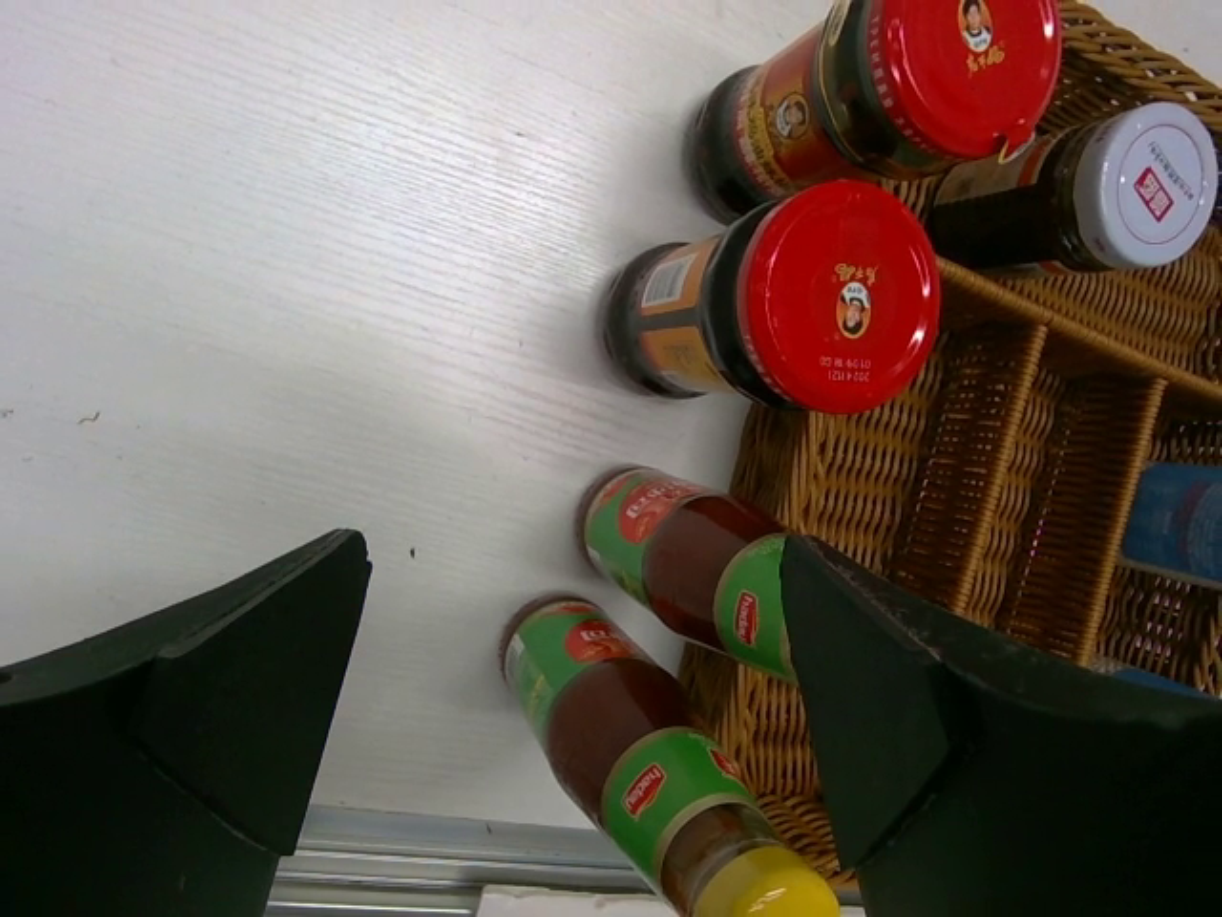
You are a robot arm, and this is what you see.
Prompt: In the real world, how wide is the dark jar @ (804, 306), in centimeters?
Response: I'd say 5.7 cm.

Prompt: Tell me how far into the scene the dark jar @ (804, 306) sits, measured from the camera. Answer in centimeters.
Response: 20.7 cm, roughly.

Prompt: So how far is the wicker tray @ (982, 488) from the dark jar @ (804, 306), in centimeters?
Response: Roughly 18.5 cm.

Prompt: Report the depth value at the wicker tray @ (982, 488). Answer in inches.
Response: Estimated at 13.4 in.

